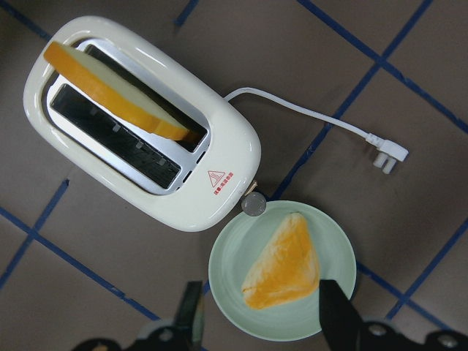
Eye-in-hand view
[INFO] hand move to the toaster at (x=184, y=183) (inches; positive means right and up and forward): [-2.3, 1.5, 6.1]
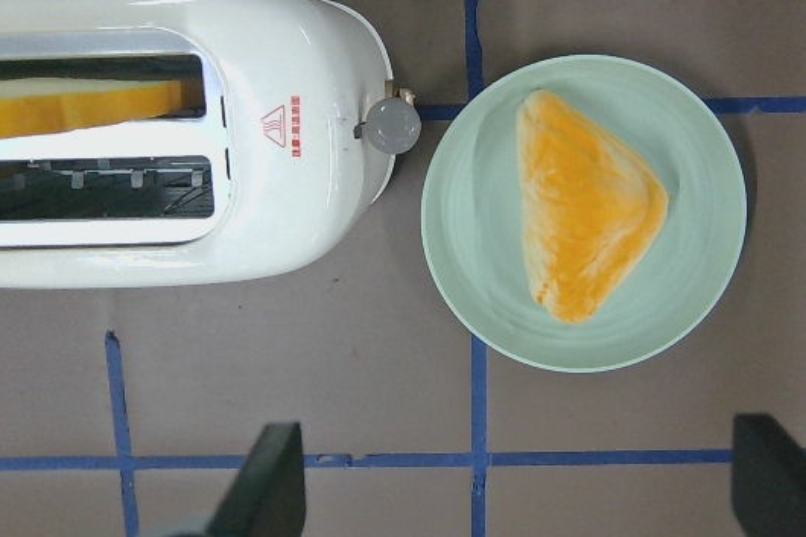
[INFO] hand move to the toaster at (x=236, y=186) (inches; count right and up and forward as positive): [-4.2, 1.7, 5.5]
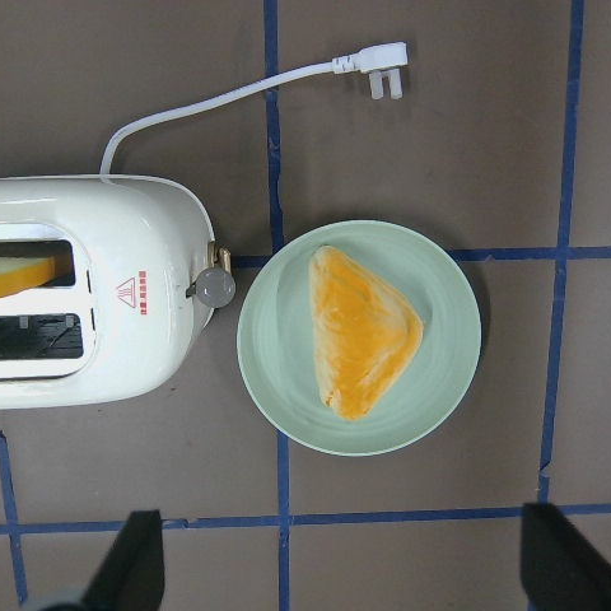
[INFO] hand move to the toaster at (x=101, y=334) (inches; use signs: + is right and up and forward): [-4.8, 1.0, 7.0]
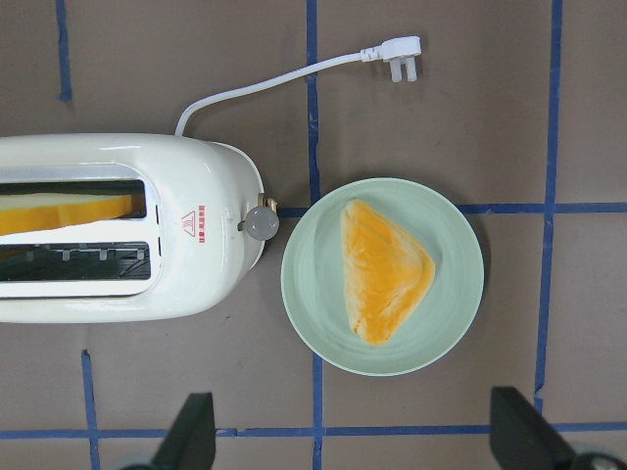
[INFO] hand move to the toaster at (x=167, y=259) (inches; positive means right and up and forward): [-4.4, 1.1, 5.9]
